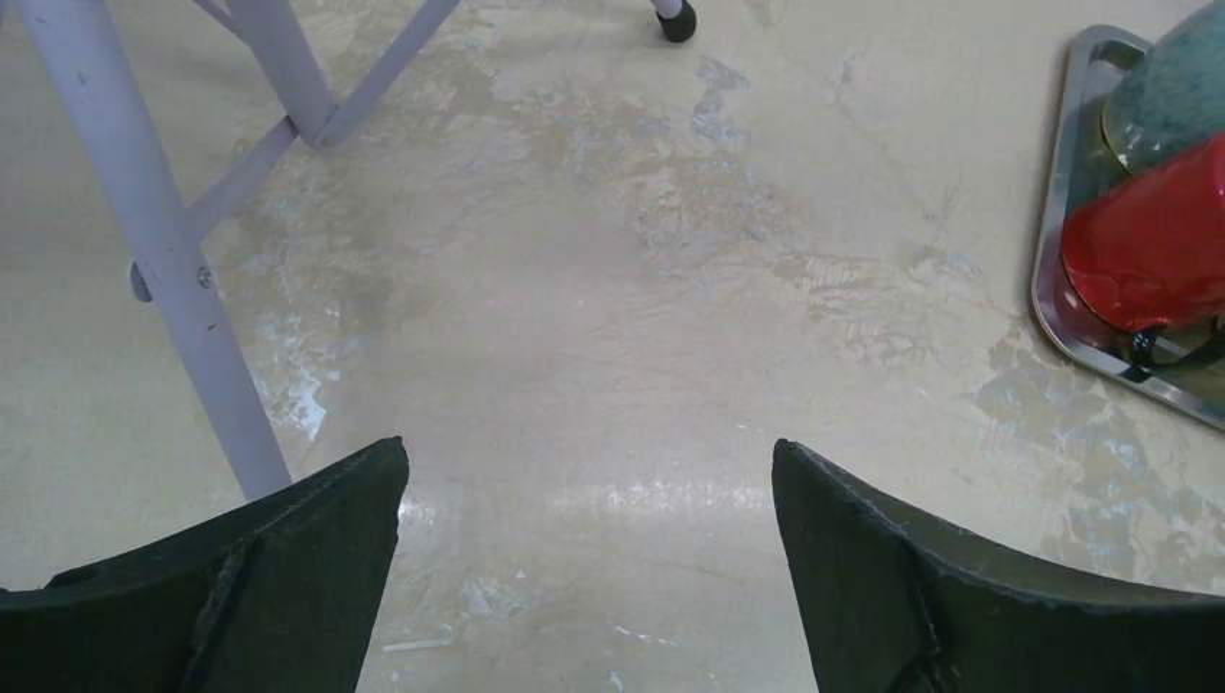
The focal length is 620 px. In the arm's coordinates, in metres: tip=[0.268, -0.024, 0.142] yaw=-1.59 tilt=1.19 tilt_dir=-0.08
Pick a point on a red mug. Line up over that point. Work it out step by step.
Red mug: pixel (1141, 244)
Where the gripper would land: (551, 505)
Error right in the picture ~ 0.301 m
Error up in the picture ~ 0.136 m
Picture right, in the arm's axes = (cos(yaw), sin(yaw)) = (cos(-1.59), sin(-1.59)) = (-0.019, -1.000)
Picture up, in the arm's axes = (-sin(yaw), cos(yaw)) = (1.000, -0.019)
Move = error right * picture right + error up * picture up = 0.301 * (-0.019, -1.000) + 0.136 * (1.000, -0.019) = (0.130, -0.304) m
Target = tip + move = (0.268, -0.024) + (0.130, -0.304) = (0.398, -0.328) m
Length of the move = sqrt(0.130**2 + (-0.304)**2) = 0.331 m
Lined up before the move (within 0.02 m)? 0.331 >= 0.02, so no
